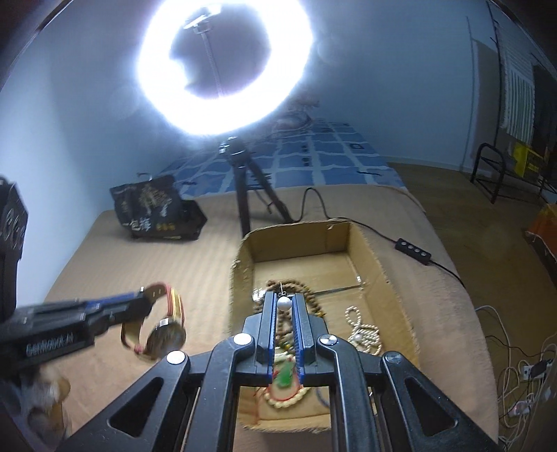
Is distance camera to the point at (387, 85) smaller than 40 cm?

No

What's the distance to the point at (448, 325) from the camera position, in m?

0.215 m

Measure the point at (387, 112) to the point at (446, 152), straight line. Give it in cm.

66.0 cm

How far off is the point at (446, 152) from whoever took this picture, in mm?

1296 mm

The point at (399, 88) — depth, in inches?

41.9 in

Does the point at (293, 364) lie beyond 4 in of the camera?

Yes

